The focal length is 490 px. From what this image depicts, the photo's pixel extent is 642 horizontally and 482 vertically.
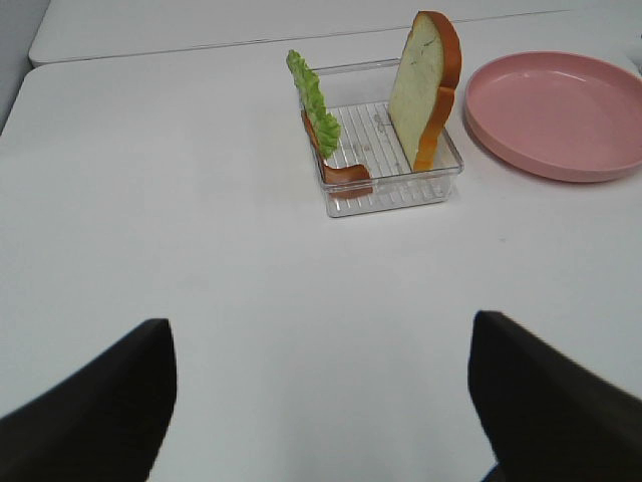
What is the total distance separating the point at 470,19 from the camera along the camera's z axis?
725 millimetres

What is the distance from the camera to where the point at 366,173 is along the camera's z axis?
0.511 metres

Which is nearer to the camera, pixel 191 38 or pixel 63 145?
pixel 63 145

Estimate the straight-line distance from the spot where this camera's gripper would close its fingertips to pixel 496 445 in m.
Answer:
0.044

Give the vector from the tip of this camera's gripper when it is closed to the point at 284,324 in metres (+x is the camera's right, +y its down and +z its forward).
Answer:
(-0.028, 0.054, 0.278)

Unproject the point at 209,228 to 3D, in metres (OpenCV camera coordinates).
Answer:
(-0.104, 0.009, 0.469)

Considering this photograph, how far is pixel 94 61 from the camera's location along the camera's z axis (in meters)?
0.663

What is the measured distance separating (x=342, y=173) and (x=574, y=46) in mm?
401

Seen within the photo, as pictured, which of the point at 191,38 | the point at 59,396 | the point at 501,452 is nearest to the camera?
the point at 59,396

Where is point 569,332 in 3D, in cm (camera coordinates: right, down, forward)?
(19.6, 8.9, 39.2)

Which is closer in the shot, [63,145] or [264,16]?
[63,145]

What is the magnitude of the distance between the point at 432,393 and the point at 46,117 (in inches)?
20.45

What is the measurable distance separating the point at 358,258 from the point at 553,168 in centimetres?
21.3

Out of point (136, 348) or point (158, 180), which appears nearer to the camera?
point (136, 348)

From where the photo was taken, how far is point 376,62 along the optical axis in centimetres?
56.6

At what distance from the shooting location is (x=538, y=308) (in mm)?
406

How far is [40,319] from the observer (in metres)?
0.406

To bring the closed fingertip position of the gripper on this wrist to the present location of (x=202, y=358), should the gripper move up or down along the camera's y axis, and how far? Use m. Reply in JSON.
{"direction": "down", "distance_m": 0.075}

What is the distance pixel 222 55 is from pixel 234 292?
0.382 meters

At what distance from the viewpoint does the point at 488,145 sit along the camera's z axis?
0.523 m

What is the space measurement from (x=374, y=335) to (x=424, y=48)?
0.883 feet

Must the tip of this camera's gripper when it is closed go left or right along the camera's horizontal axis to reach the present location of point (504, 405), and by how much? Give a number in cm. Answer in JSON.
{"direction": "right", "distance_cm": 3.8}

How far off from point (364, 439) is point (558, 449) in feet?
0.919

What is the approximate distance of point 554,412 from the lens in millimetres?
84

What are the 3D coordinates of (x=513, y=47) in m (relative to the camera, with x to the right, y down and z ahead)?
(0.261, -0.230, 0.671)

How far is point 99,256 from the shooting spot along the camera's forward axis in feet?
1.470

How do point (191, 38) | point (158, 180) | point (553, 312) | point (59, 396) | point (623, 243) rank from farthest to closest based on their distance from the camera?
point (191, 38) → point (158, 180) → point (623, 243) → point (553, 312) → point (59, 396)
